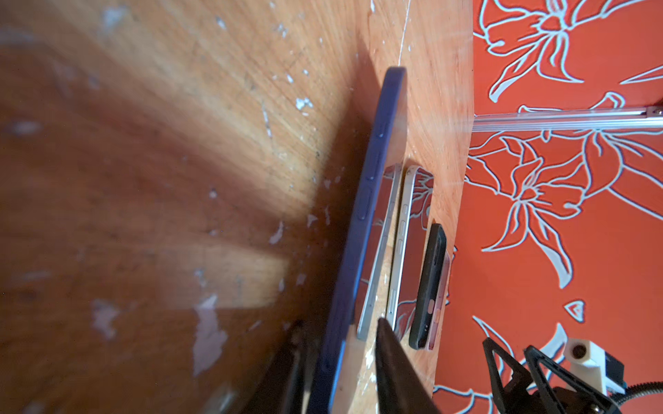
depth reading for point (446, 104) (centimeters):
31.3
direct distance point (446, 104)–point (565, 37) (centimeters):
37.1
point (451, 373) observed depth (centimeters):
59.3
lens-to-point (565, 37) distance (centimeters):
44.9
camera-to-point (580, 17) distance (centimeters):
41.5
